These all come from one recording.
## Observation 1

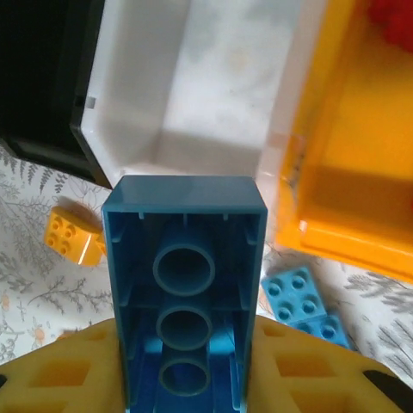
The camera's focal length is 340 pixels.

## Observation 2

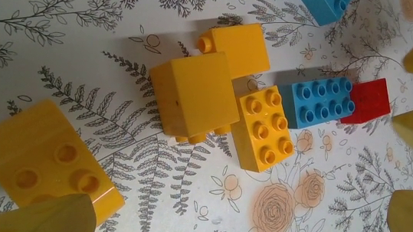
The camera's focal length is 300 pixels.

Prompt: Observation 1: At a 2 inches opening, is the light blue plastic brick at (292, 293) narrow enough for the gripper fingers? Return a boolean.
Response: true

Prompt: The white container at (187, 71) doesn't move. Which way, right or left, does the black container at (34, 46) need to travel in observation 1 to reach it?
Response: right

